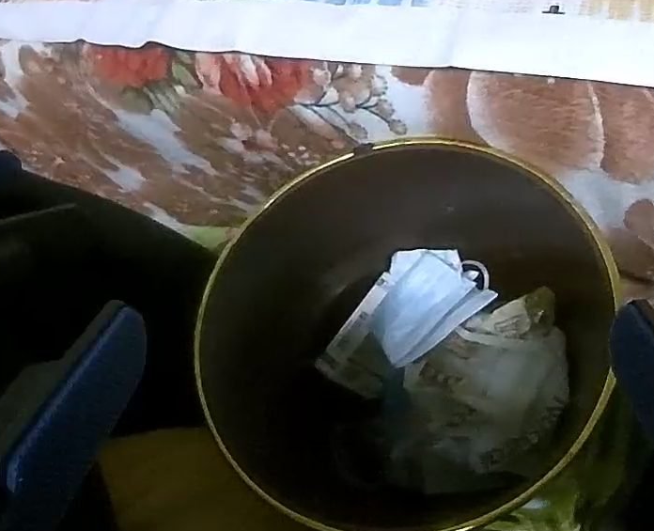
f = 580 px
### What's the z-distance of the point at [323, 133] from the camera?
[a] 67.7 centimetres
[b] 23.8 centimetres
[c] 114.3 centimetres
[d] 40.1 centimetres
[d] 40.1 centimetres

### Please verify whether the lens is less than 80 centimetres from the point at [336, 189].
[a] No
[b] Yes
[b] Yes

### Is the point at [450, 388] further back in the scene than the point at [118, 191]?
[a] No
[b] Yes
[a] No

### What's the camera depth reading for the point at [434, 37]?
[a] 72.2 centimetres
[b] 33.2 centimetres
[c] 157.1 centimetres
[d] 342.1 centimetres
[b] 33.2 centimetres

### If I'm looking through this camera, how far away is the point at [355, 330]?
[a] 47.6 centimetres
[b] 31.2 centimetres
[a] 47.6 centimetres

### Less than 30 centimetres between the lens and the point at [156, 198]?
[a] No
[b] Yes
[a] No

